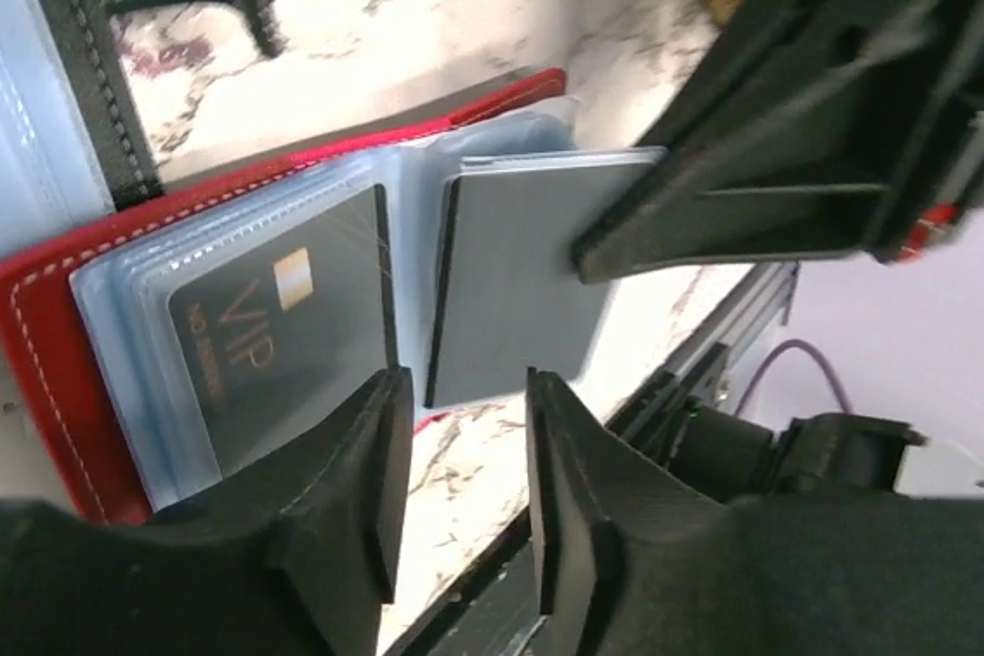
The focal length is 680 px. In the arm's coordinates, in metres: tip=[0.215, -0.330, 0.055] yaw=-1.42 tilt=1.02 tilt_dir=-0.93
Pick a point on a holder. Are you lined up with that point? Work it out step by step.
Holder: at (40, 327)
Where the gripper would land if lowered straight down: (367, 346)
Error right in the image ≈ -0.064 m
Error up in the image ≈ 0.033 m
Image right, in the arm's axes = (cos(yaw), sin(yaw)) = (cos(-1.42), sin(-1.42)) = (0.150, -0.989)
Image up, in the arm's axes = (-sin(yaw), cos(yaw)) = (0.989, 0.150)
Move = error right · image right + error up · image up = -0.064 · (0.150, -0.989) + 0.033 · (0.989, 0.150) = (0.023, 0.068) m
Target = tip + move = (0.215, -0.330) + (0.023, 0.068) = (0.238, -0.262) m
Length of the move = √(0.023² + 0.068²) = 0.072 m
Lined up (within 0.02 m)? 0.072 ≥ 0.02, so no
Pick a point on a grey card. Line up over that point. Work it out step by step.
Grey card: at (519, 283)
Where the gripper would land if lowered straight down: (367, 346)
Error right in the image ≈ 0.042 m
Error up in the image ≈ 0.005 m
Image right, in the arm's axes = (cos(yaw), sin(yaw)) = (cos(-1.42), sin(-1.42)) = (0.150, -0.989)
Image up, in the arm's axes = (-sin(yaw), cos(yaw)) = (0.989, 0.150)
Move = error right · image right + error up · image up = 0.042 · (0.150, -0.989) + 0.005 · (0.989, 0.150) = (0.011, -0.041) m
Target = tip + move = (0.215, -0.330) + (0.011, -0.041) = (0.226, -0.371) m
Length of the move = √(0.011² + (-0.041)²) = 0.042 m
Lined up before the move (within 0.02 m)? 0.042 ≥ 0.02, so no
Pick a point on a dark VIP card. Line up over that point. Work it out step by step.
Dark VIP card: at (278, 337)
Where the gripper would land if lowered straight down: (367, 346)
Error right in the image ≈ -0.025 m
Error up in the image ≈ 0.015 m
Image right, in the arm's axes = (cos(yaw), sin(yaw)) = (cos(-1.42), sin(-1.42)) = (0.150, -0.989)
Image up, in the arm's axes = (-sin(yaw), cos(yaw)) = (0.989, 0.150)
Move = error right · image right + error up · image up = -0.025 · (0.150, -0.989) + 0.015 · (0.989, 0.150) = (0.011, 0.027) m
Target = tip + move = (0.215, -0.330) + (0.011, 0.027) = (0.226, -0.303) m
Length of the move = √(0.011² + 0.027²) = 0.029 m
Lined up before the move (within 0.02 m)? 0.029 ≥ 0.02, so no
